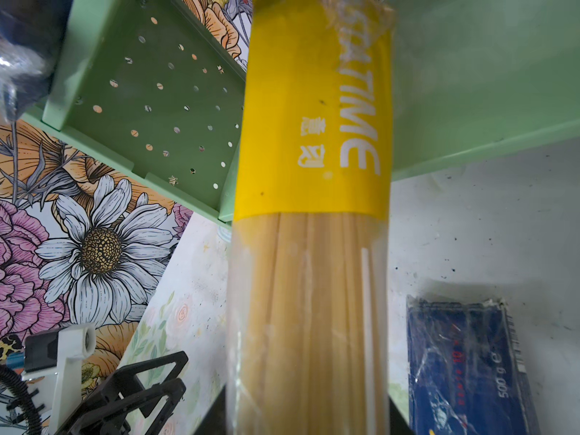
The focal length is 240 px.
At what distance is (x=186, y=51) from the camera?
29.9cm

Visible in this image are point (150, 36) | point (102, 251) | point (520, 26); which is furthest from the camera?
point (102, 251)

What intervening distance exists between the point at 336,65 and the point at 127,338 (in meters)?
0.803

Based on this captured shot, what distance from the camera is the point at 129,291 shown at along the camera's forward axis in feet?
2.143

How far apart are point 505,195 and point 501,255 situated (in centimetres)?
5.4

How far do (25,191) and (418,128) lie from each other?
71.9 cm

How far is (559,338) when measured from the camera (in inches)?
6.08

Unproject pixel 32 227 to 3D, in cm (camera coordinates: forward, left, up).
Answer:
(53.5, 53.2, -1.9)

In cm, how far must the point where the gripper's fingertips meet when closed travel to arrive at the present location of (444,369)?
12.9

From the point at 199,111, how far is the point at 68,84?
154mm

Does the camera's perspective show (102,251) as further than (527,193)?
Yes

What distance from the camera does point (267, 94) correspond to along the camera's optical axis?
0.100 m

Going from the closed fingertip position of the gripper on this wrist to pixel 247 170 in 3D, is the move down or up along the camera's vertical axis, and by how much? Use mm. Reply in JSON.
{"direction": "up", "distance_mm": 71}

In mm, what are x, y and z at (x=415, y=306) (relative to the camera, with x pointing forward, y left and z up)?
(192, -103, -69)

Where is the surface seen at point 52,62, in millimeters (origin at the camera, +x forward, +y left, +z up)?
(133, 118, 72)

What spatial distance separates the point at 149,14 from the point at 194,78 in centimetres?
6.4

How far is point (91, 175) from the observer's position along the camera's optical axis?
590 mm

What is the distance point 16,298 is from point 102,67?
0.567 m

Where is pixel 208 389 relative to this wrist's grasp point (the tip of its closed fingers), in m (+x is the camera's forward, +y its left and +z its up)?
(0.263, 0.122, -0.182)

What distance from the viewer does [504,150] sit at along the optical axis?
12.0 cm

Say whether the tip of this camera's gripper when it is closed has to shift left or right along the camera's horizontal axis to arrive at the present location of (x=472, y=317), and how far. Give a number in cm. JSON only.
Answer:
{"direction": "right", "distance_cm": 12.5}

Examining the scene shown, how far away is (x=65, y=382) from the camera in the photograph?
0.743 ft

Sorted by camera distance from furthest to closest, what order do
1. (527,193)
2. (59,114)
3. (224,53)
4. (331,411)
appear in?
1. (224,53)
2. (527,193)
3. (59,114)
4. (331,411)

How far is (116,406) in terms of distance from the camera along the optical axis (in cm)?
21.7

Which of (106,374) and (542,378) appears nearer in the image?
(542,378)

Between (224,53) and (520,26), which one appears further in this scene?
(224,53)

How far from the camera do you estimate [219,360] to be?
365mm
